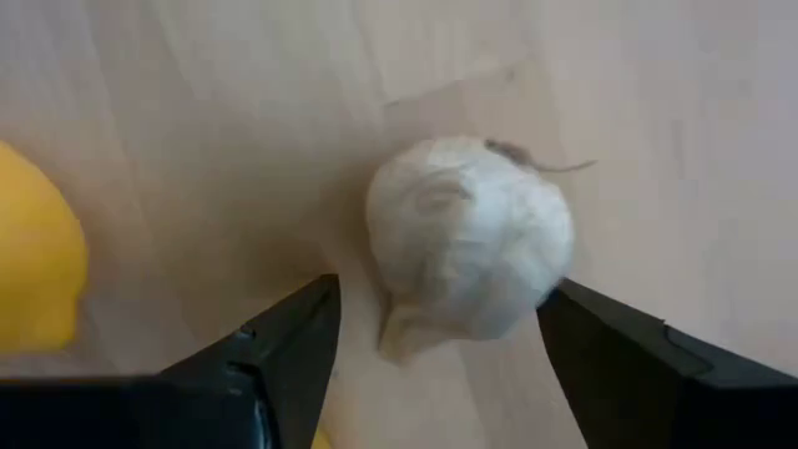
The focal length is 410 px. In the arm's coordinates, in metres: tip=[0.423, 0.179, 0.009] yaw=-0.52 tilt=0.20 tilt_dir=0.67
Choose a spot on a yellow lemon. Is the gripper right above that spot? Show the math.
Yellow lemon: at (43, 243)
Where the gripper would land: (437, 292)
Gap right in the picture ≈ -0.087 m
Gap up in the picture ≈ 0.018 m
Picture right, in the arm's axes = (cos(yaw), sin(yaw)) = (cos(-0.52), sin(-0.52)) = (0.868, -0.497)
Picture up, in the arm's axes = (-sin(yaw), cos(yaw)) = (0.497, 0.868)
Move = gap right * picture right + gap up * picture up = -0.087 * (0.868, -0.497) + 0.018 * (0.497, 0.868) = (-0.067, 0.059) m
Target = tip + move = (0.423, 0.179) + (-0.067, 0.059) = (0.356, 0.238) m
Distance to move = sqrt((-0.067)^2 + 0.059^2) = 0.089 m
Lined up (within 0.02 m)? 0.089 >= 0.02, so no
